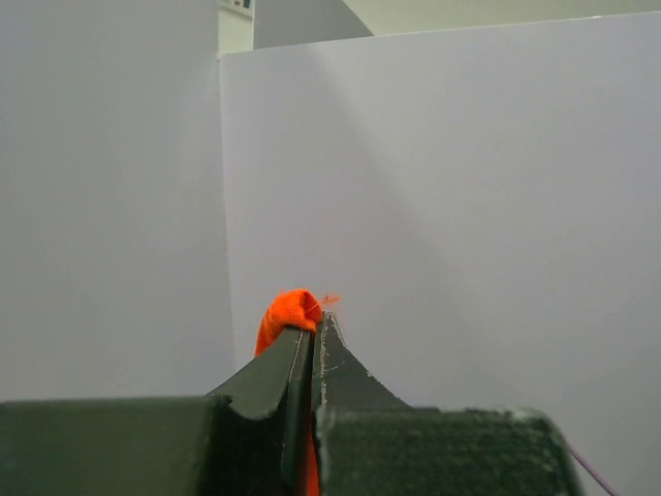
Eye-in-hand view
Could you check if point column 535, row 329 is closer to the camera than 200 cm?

yep

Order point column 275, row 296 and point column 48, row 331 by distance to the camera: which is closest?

point column 48, row 331

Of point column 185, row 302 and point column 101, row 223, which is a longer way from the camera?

point column 185, row 302

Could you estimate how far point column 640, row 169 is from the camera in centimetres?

55.4 cm

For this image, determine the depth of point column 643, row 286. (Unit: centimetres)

57.8 cm

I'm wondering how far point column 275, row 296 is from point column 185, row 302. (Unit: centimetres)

18.2 cm

